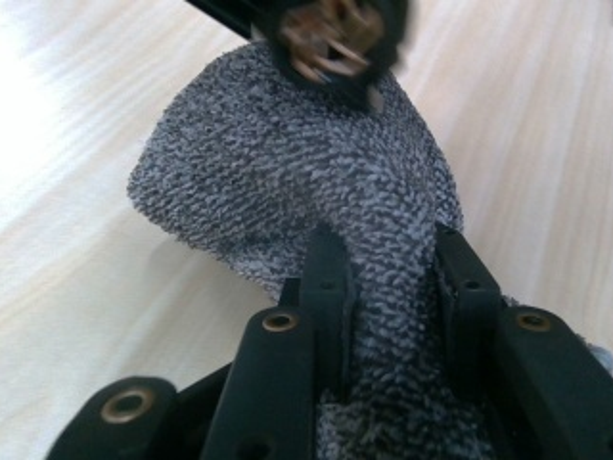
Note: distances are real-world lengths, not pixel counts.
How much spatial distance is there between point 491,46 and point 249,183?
0.220m

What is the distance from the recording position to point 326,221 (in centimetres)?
9.4

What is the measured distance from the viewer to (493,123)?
21.0 centimetres

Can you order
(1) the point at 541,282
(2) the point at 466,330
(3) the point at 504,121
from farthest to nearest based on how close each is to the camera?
(3) the point at 504,121
(1) the point at 541,282
(2) the point at 466,330

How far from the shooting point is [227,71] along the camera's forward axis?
0.329 ft

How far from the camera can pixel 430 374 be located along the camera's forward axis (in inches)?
2.90

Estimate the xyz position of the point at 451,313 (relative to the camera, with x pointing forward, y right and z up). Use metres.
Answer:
(0.072, 0.026, -0.015)

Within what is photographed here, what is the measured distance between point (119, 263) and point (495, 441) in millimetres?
132

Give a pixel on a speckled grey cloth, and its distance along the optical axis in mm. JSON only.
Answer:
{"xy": [301, 181], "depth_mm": 92}

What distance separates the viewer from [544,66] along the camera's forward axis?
24.2 cm

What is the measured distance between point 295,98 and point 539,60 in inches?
8.77

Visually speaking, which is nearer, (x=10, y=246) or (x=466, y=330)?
(x=466, y=330)

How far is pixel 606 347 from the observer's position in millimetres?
150

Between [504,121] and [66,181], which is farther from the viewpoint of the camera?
[504,121]

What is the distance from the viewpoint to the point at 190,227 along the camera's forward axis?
0.364ft

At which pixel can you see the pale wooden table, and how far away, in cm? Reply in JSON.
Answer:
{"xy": [608, 192], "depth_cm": 19.3}

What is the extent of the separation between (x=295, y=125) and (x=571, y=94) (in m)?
0.217

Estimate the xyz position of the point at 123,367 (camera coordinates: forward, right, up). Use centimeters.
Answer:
(13.5, -5.7, -4.3)

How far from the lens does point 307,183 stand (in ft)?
0.300
